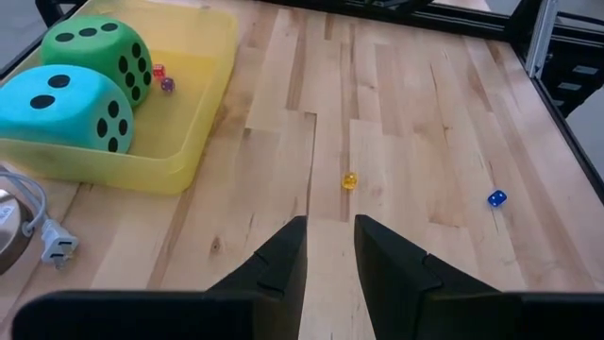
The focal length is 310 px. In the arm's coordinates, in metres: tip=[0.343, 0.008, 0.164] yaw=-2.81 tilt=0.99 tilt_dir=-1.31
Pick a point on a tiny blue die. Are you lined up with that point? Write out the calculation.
Tiny blue die: at (497, 197)
Going straight down, the gripper lands at: (293, 323)
Error right in the picture ≈ 0.225 m
Error up in the picture ≈ 0.132 m
Picture right, in the arm's axes = (cos(yaw), sin(yaw)) = (cos(-2.81), sin(-2.81)) = (-0.946, -0.326)
Picture up, in the arm's axes = (-sin(yaw), cos(yaw)) = (0.326, -0.946)
Move = error right · picture right + error up · picture up = 0.225 · (-0.946, -0.326) + 0.132 · (0.326, -0.946) = (-0.170, -0.198) m
New position = tip + move = (0.343, 0.008) + (-0.170, -0.198) = (0.173, -0.190) m
Distance to move = √((-0.170)² + (-0.198)²) = 0.261 m
Lined up (within 0.02 m)? 0.261 ≥ 0.02, so no
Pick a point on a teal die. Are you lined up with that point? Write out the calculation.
Teal die: at (63, 103)
Going straight down, the gripper lands at: (293, 323)
Error right in the picture ≈ -0.203 m
Error up in the picture ≈ 0.146 m
Picture right, in the arm's axes = (cos(yaw), sin(yaw)) = (cos(-2.81), sin(-2.81)) = (-0.946, -0.326)
Picture up, in the arm's axes = (-sin(yaw), cos(yaw)) = (0.326, -0.946)
Move = error right · picture right + error up · picture up = -0.203 · (-0.946, -0.326) + 0.146 · (0.326, -0.946) = (0.240, -0.072) m
New position = tip + move = (0.343, 0.008) + (0.240, -0.072) = (0.583, -0.064) m
Distance to move = √(0.240² + (-0.072)²) = 0.251 m
Lined up (within 0.02 m)? 0.251 ≥ 0.02, so no
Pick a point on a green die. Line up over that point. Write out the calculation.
Green die: at (91, 42)
Going straight down, the gripper lands at: (293, 323)
Error right in the picture ≈ -0.217 m
Error up in the picture ≈ 0.236 m
Picture right, in the arm's axes = (cos(yaw), sin(yaw)) = (cos(-2.81), sin(-2.81)) = (-0.946, -0.326)
Picture up, in the arm's axes = (-sin(yaw), cos(yaw)) = (0.326, -0.946)
Move = error right · picture right + error up · picture up = -0.217 · (-0.946, -0.326) + 0.236 · (0.326, -0.946) = (0.282, -0.153) m
New position = tip + move = (0.343, 0.008) + (0.282, -0.153) = (0.625, -0.145) m
Distance to move = √(0.282² + (-0.153)²) = 0.321 m
Lined up already (within 0.02 m)? 0.321 ≥ 0.02, so no
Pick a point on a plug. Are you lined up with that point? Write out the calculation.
Plug: at (61, 242)
Going straight down, the gripper lands at: (293, 323)
Error right in the picture ≈ -0.193 m
Error up in the picture ≈ 0.052 m
Picture right, in the arm's axes = (cos(yaw), sin(yaw)) = (cos(-2.81), sin(-2.81)) = (-0.946, -0.326)
Picture up, in the arm's axes = (-sin(yaw), cos(yaw)) = (0.326, -0.946)
Move = error right · picture right + error up · picture up = -0.193 · (-0.946, -0.326) + 0.052 · (0.326, -0.946) = (0.200, 0.014) m
New position = tip + move = (0.343, 0.008) + (0.200, 0.014) = (0.543, 0.022) m
Distance to move = √(0.200² + 0.014²) = 0.200 m
Lined up (within 0.02 m)? 0.200 ≥ 0.02, so no
